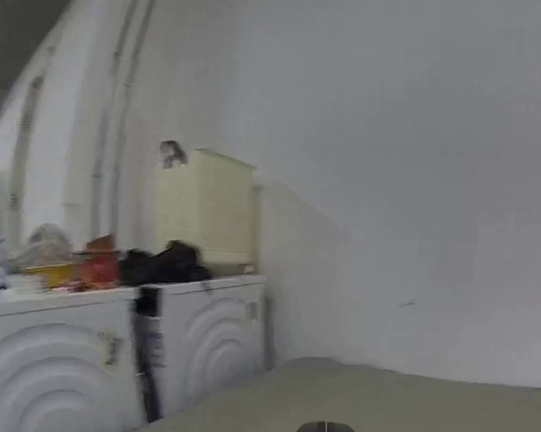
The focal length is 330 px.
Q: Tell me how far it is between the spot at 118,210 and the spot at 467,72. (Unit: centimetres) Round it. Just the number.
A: 182
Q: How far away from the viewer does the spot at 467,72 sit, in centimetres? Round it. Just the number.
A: 113
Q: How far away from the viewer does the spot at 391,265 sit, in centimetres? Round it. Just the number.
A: 122
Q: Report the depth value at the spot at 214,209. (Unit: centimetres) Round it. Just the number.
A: 131
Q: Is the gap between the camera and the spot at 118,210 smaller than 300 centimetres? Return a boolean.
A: True
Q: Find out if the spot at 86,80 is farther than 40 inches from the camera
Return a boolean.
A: True
